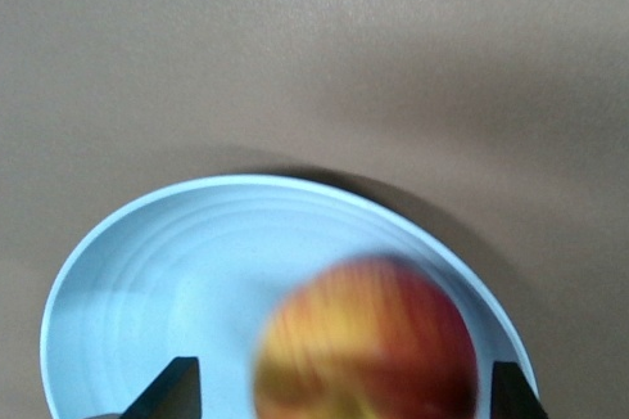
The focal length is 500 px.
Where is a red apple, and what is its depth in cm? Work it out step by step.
Pixel: (367, 396)
Edge pixels: (253, 381), (476, 381)
Apparent size = 476 − 253 = 223 px
Physical size ≈ 6.9 cm
Distance = focal length × physical size / apparent size = 500 × 6.9 / 223 = 15.5 cm
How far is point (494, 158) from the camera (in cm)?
17.5
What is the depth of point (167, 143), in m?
0.191
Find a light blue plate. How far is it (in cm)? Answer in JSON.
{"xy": [157, 300], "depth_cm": 20.8}
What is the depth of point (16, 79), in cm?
19.3
